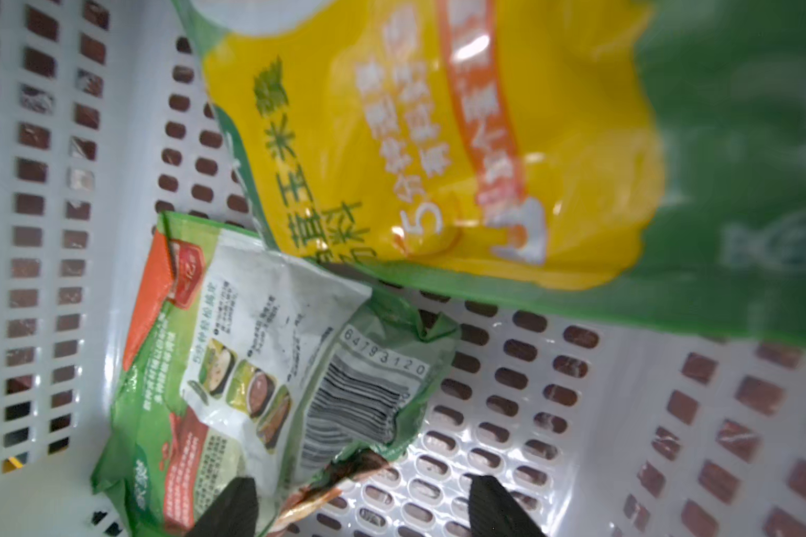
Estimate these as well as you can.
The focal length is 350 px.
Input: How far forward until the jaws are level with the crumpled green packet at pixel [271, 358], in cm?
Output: Around 3.1 cm.
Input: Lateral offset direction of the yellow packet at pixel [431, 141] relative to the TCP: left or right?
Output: Right.
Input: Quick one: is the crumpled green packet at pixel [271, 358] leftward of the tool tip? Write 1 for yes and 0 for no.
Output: 1
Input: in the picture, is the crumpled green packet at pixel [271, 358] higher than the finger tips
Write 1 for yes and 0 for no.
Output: 1.
